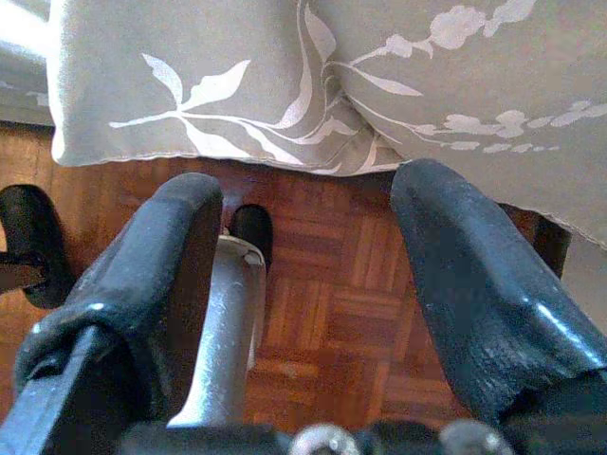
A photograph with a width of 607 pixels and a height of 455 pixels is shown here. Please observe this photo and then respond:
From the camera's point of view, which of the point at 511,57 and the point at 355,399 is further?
the point at 355,399

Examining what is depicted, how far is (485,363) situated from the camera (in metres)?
0.061

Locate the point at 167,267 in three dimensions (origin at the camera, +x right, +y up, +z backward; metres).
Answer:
(-0.022, -0.007, -0.060)

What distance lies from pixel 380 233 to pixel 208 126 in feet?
1.601

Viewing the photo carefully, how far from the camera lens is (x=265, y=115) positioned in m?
0.218

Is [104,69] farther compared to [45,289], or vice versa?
[45,289]

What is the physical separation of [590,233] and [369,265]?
34.6cm

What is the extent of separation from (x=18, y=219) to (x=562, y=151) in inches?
28.37

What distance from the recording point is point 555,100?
202 millimetres

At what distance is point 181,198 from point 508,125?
0.229 metres

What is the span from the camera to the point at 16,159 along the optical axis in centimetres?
58.9

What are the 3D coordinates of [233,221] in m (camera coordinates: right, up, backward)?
(-0.117, 0.002, -0.629)

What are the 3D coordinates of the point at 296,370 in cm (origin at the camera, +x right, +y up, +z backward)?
(-1.3, -27.2, -68.7)

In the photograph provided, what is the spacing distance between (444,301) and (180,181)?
2.44 inches

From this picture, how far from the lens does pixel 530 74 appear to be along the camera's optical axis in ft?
0.622

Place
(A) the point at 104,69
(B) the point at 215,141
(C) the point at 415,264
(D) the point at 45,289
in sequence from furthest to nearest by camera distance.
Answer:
(D) the point at 45,289 > (B) the point at 215,141 > (A) the point at 104,69 > (C) the point at 415,264

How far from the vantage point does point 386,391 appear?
2.311 ft

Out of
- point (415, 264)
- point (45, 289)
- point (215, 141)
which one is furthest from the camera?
point (45, 289)

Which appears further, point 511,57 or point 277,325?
point 277,325

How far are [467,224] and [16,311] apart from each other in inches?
30.70

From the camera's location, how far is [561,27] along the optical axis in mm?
163

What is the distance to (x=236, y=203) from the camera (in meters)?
0.642

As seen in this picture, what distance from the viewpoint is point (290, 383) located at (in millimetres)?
690
